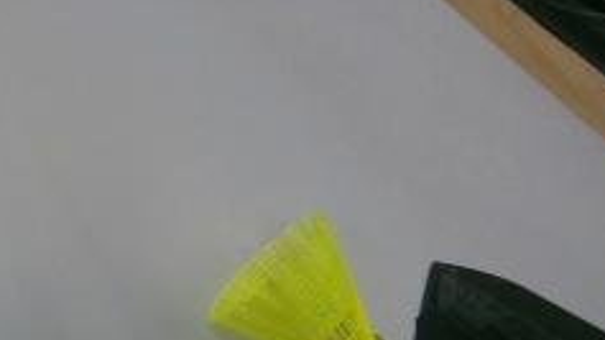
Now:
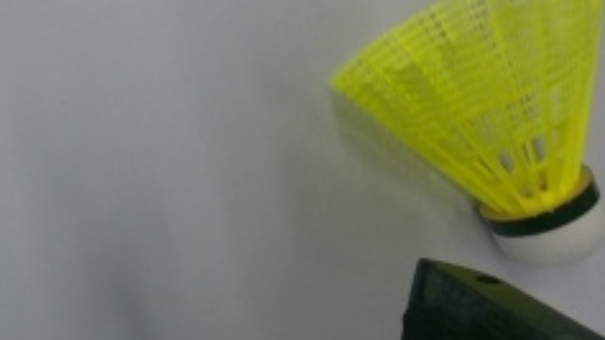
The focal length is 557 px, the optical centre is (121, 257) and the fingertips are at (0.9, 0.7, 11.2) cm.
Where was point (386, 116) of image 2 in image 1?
[250, 330]
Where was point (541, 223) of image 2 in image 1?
out of view
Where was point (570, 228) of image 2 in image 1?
out of view
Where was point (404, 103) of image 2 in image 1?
[257, 320]
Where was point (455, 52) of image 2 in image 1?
[275, 284]
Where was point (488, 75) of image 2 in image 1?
[298, 293]
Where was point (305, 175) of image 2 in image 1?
out of view
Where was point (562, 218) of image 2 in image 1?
out of view
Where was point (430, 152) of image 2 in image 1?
out of view
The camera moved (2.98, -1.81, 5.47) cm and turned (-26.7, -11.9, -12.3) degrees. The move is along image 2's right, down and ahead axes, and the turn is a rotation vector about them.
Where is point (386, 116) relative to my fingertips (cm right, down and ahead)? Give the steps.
Same point in image 1: (250, 330)
Lens distortion: small, but there's too little parallax to triangulate reliably
Estimated depth ≈ 16.2 cm
Right of the camera = (x - centre x) · depth / focal length = (386 - 121) · 16.2 / 557 = 7.7 cm
Down from the camera = (y - centre y) · depth / focal length = (116 - 257) · 16.2 / 557 = -4.1 cm
From the fingertips = (right, down, depth) - fingertips = (7.7, -4.1, 16.2) - (0.9, 0.7, 11.2) = (6.8, -4.8, 5.0) cm
Between the fingers? no
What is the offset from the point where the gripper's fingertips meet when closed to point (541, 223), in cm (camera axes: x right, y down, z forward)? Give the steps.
Same point in image 1: out of view, so can't triangulate
Estimated depth ≈ 15.0 cm
Right of the camera ≈ 11.5 cm
Down from the camera ≈ -0.9 cm
From the fingertips = (right, down, depth) - fingertips = (11.5, -0.9, 15.0) - (0.9, 0.7, 11.2) = (10.6, -1.6, 3.8) cm
Between the fingers? no
